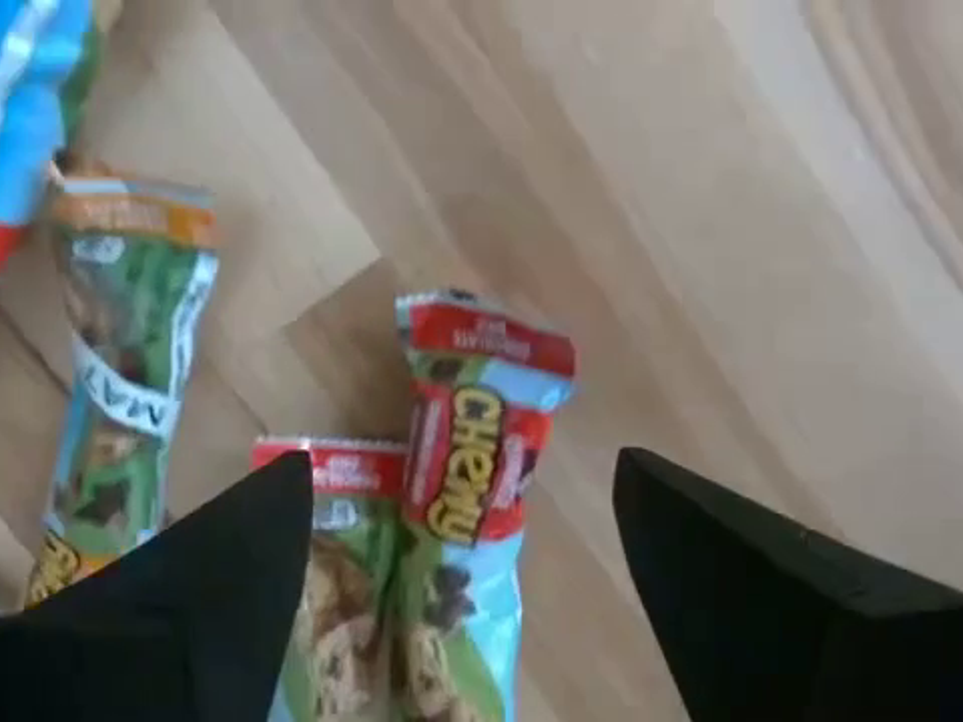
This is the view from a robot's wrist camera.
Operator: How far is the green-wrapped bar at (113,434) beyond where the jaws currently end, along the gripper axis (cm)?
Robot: 4.5 centimeters
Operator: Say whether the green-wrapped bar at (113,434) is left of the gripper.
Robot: yes
